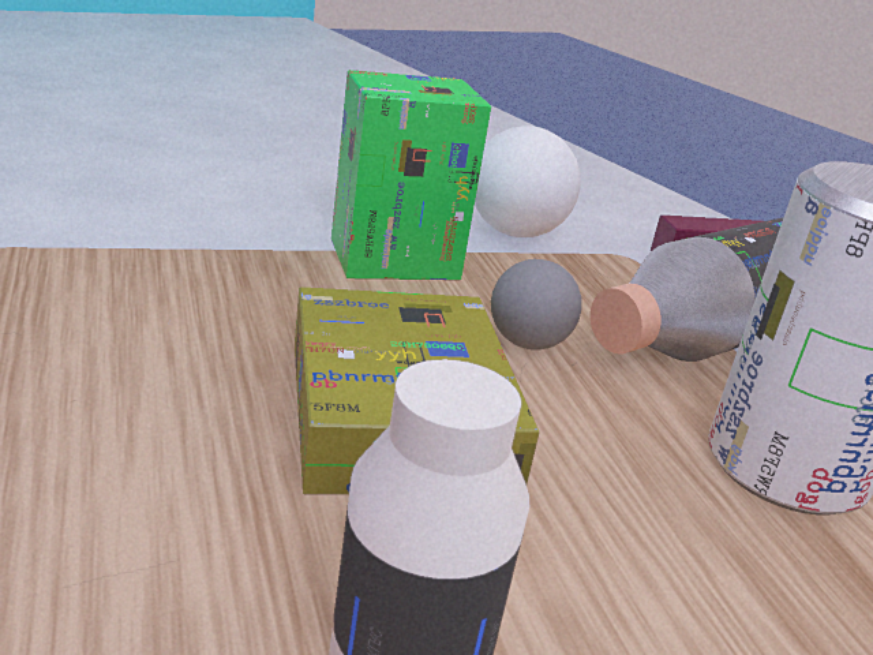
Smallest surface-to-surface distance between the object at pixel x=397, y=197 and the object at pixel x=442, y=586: 9 in
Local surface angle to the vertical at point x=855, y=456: 0 degrees
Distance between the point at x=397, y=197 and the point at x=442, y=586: 11 in
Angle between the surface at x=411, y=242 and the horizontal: 90 degrees
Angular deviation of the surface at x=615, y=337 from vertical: 0 degrees
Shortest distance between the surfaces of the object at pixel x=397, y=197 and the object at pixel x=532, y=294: 2 in
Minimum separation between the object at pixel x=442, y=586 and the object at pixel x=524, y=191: 11 in
